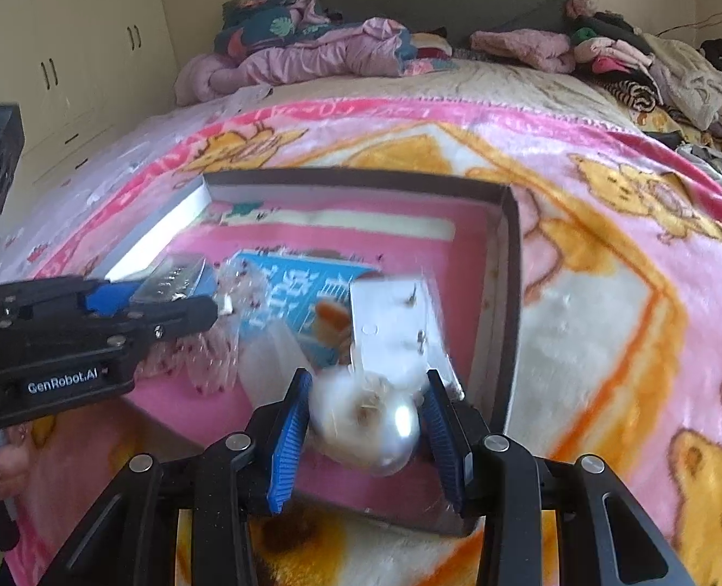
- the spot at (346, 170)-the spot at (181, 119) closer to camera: the spot at (346, 170)
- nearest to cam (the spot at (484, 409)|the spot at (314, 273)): the spot at (484, 409)
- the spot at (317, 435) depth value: 4 in
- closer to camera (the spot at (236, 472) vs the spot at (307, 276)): the spot at (236, 472)
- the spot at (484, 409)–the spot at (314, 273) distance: 6 in
